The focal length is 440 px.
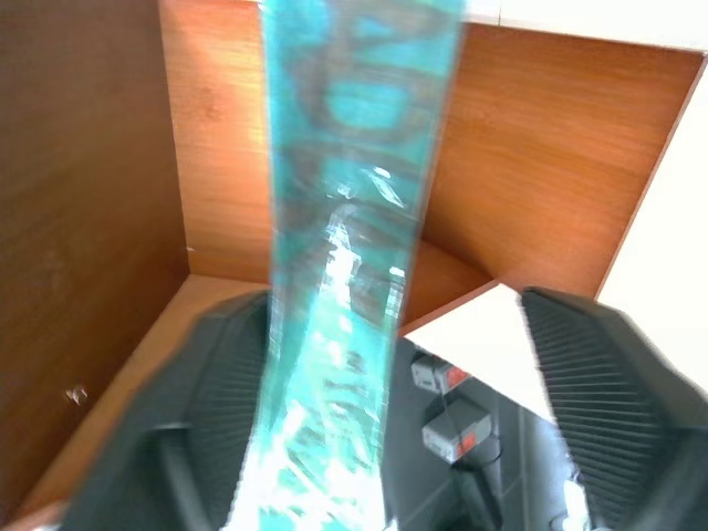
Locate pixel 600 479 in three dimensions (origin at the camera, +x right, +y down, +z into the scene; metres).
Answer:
(0.041, 0.036, 0.072)

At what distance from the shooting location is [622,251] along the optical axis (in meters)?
0.25

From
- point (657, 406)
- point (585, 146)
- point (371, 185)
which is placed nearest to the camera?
point (657, 406)

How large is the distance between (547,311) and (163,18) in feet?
0.78

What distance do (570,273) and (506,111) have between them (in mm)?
110

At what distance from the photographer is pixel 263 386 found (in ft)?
0.32

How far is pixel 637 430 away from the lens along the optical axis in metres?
0.07

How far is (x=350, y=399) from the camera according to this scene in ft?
0.34

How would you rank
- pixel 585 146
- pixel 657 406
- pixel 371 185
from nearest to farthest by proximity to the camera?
1. pixel 657 406
2. pixel 371 185
3. pixel 585 146

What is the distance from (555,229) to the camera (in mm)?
273

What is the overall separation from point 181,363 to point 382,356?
47mm

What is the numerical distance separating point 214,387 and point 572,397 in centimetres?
6.4

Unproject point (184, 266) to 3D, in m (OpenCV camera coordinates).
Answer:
(-0.116, -0.001, 0.296)

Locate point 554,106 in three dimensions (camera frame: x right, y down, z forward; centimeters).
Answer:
(11.4, -9.2, 24.7)

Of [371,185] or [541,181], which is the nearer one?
[371,185]

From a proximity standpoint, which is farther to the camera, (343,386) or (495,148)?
(495,148)

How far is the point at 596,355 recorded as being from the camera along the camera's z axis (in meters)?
0.08

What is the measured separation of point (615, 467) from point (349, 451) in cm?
6.1

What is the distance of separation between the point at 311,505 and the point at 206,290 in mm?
209

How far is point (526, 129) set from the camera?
26.5 centimetres

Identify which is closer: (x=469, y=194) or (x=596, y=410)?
(x=596, y=410)

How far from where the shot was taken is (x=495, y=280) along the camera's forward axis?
32.3 centimetres

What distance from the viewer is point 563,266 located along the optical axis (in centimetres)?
27.8
